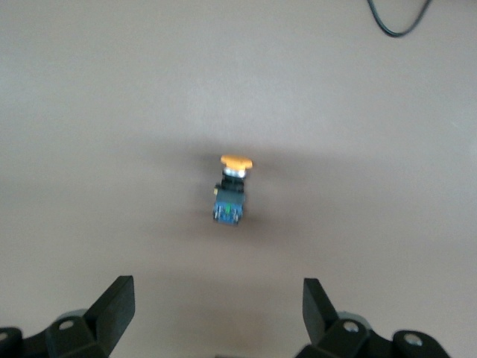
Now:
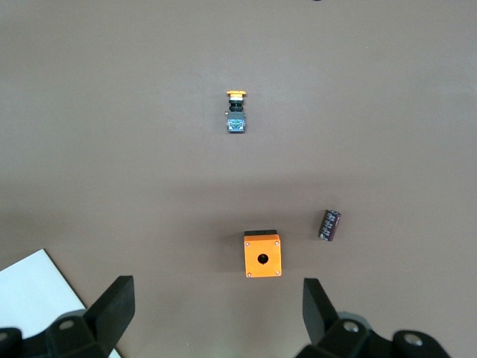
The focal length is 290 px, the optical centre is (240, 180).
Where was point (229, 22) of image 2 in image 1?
[245, 44]
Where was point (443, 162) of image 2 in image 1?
out of view
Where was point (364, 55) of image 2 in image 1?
[448, 137]
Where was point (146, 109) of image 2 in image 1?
[92, 156]
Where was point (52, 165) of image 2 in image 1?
out of view
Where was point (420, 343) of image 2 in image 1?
on the gripper
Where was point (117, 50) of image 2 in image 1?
[58, 56]
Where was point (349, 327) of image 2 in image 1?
on the gripper
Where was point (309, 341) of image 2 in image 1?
on the gripper
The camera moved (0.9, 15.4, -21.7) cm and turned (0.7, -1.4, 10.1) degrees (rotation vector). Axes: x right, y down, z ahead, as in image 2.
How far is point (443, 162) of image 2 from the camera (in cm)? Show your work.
Same point in image 1: out of view, so can't triangulate
Estimated depth ≈ 60.3 cm
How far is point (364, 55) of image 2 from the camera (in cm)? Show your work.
Same point in image 1: (448, 137)
Lens distortion: small
Without the rotation = (448, 137) rotated by (-0.7, 1.4, -10.1) degrees = (448, 103)
Disparity in x = 448 − 364 = 84 px
Pixels from centre = 448 − 240 = 208 px
Depth = (focal length × move right − pixels from centre × move ahead) ÷ disparity = (290 × 0.9 − 208 × (-21.7)) ÷ 84 = (261 − (-4513.6)) ÷ 84 = 4774.6 ÷ 84 = 56.8 cm
